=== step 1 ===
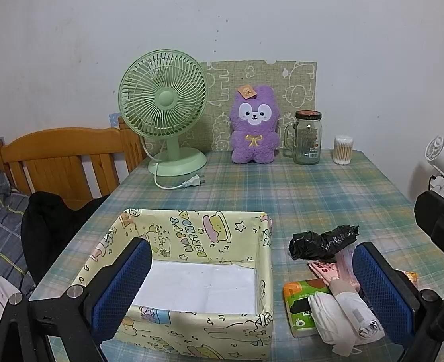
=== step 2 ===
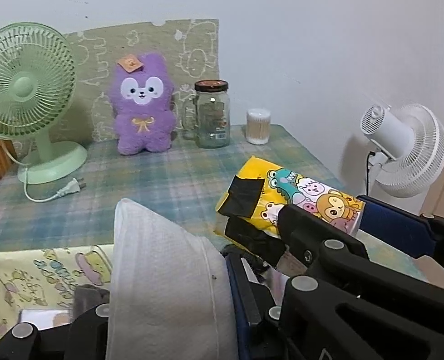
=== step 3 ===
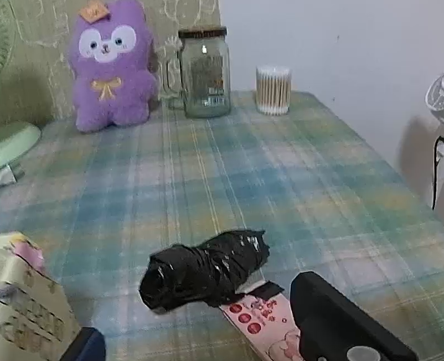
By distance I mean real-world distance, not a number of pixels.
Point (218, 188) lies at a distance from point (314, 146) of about 16 centimeters.
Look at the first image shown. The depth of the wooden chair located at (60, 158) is 84 centimeters.
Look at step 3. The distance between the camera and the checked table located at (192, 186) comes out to 36 centimeters.
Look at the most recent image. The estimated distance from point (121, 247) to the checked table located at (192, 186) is 11 centimeters.
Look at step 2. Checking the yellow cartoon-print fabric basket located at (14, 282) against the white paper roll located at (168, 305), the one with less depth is the white paper roll.
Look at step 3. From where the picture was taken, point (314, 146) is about 43 centimeters away.
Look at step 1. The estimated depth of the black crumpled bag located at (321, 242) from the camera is 32 centimeters.
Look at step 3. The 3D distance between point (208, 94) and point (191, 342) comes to 38 centimeters.
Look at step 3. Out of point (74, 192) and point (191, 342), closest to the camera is point (191, 342).
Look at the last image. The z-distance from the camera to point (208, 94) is 51 centimeters.
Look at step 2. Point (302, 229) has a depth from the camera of 11 centimeters.
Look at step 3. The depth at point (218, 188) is 35 centimeters.
